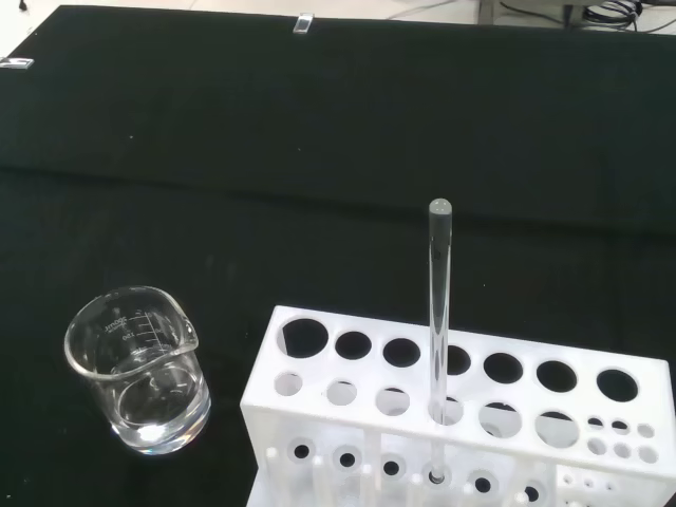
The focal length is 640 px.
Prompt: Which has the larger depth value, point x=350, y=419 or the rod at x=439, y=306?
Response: point x=350, y=419

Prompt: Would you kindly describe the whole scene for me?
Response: A clear glass beaker and a white rack with many round holes sit on a black surface. A clear glass rod stands in one of the rack's holes. Some dark cables can be seen in the background at the top right.

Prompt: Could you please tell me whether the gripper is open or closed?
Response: No gripper is visible.

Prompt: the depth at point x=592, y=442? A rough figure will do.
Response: approximately 333 millimeters

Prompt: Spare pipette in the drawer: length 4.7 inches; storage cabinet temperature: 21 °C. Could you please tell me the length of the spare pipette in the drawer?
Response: 4.7 inches

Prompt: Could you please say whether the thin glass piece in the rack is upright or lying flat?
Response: It is upright.

